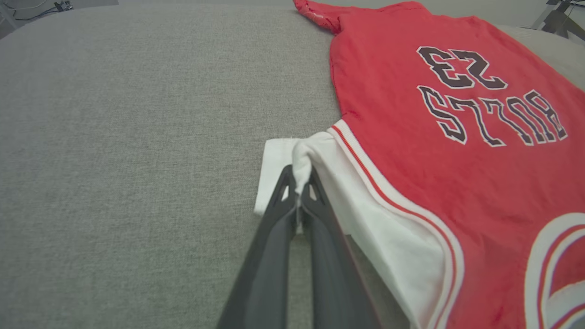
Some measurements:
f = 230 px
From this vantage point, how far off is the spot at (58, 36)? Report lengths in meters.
0.248 meters
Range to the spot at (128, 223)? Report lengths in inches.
5.3 inches
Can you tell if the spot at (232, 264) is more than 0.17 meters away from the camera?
No
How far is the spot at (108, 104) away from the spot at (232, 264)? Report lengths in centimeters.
16.8 centimeters
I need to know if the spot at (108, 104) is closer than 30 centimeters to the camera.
Yes
